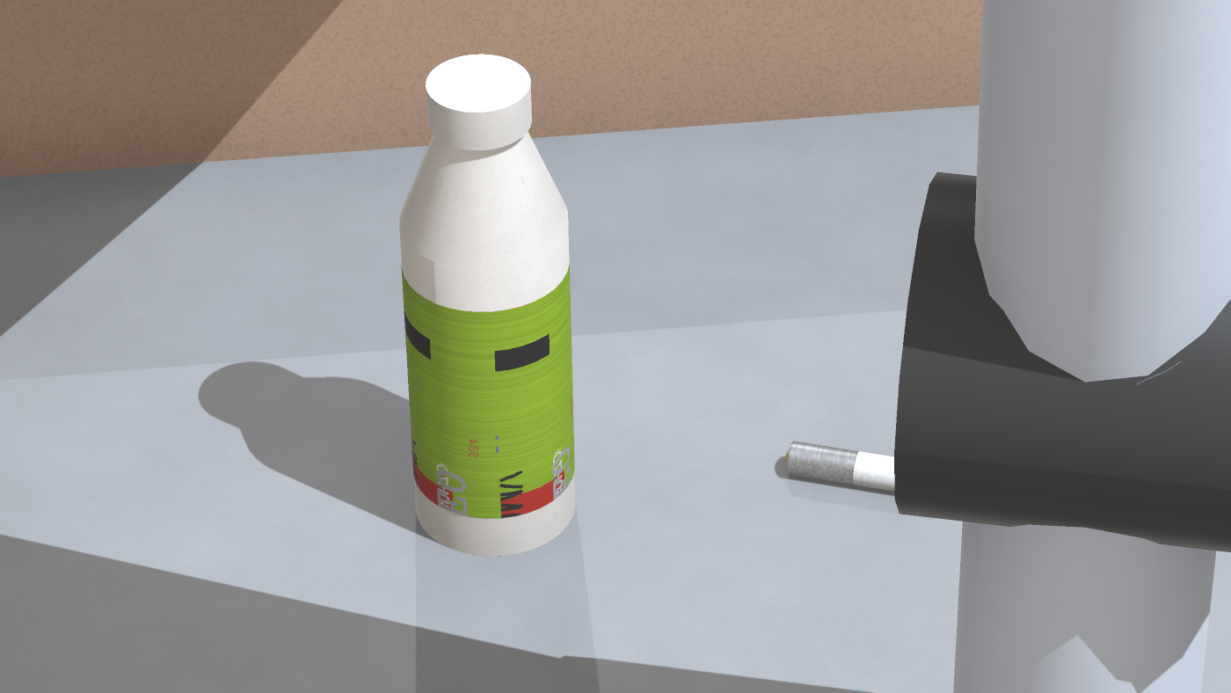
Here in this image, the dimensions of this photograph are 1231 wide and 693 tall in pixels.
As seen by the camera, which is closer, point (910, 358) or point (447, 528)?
point (910, 358)

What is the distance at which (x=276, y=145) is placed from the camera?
4.424 feet

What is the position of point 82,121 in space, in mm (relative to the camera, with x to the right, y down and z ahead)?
(-183, -77, 1334)

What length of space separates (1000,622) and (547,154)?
0.43m

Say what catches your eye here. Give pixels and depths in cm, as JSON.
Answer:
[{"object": "bottle", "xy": [487, 318], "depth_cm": 112.5}]

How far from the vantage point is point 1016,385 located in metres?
0.90

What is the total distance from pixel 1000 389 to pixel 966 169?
44.5 cm

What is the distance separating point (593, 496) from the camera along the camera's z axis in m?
1.20

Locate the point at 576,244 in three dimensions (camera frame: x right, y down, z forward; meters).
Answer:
(-0.013, -0.035, 1.308)

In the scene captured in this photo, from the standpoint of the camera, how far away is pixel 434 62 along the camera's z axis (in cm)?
133.5

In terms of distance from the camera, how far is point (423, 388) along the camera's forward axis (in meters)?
1.15

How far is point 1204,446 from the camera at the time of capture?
2.944ft

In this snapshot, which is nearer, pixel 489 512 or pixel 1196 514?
pixel 1196 514

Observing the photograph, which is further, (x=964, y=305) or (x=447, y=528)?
(x=447, y=528)

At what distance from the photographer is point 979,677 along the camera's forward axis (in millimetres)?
978

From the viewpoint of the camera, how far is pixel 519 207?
1.11 m

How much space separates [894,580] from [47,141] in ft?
1.17

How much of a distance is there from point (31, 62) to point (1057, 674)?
504mm
